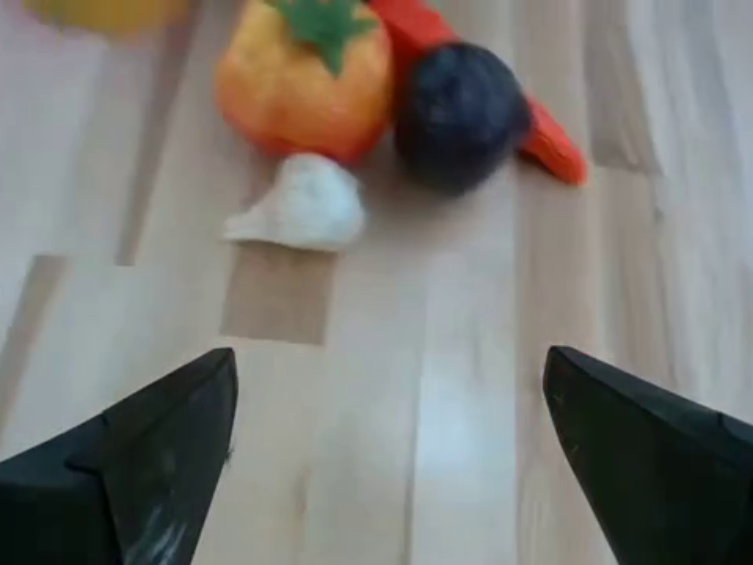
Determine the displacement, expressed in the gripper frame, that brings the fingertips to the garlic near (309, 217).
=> left by 0.025 m, up by 0.009 m and forward by 0.107 m
